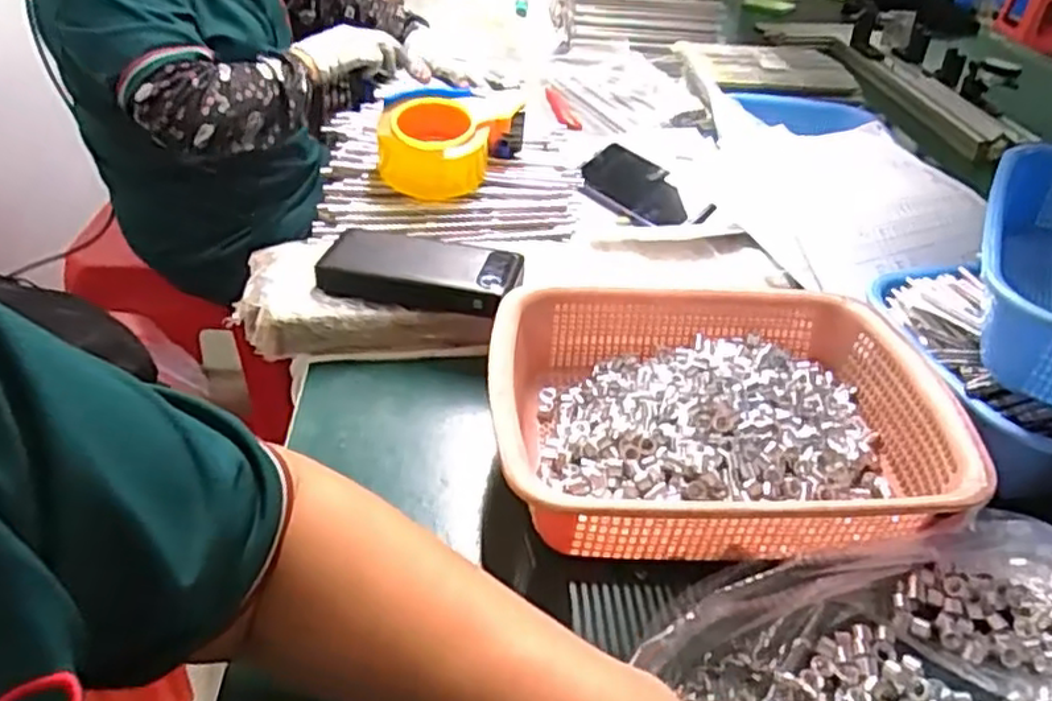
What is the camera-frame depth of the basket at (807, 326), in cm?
51.4
